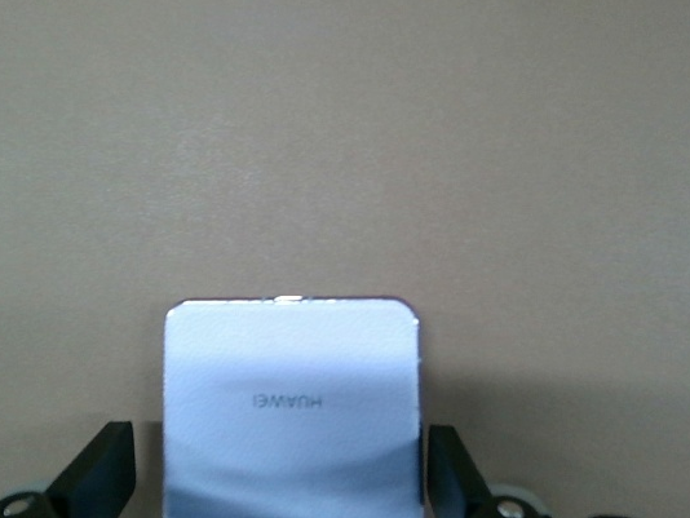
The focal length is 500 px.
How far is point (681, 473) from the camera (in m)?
0.15
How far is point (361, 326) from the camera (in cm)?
14.2
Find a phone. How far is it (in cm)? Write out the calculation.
Location: (293, 428)
Endpoints: (164, 430), (419, 430)
Span in the image = 419 − 164 = 255 px
Physical span ≈ 7.2 cm
Depth = focal length × physical span ÷ span in the image = 500 × 7.2 ÷ 255 = 14.1 cm
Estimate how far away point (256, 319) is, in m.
0.14
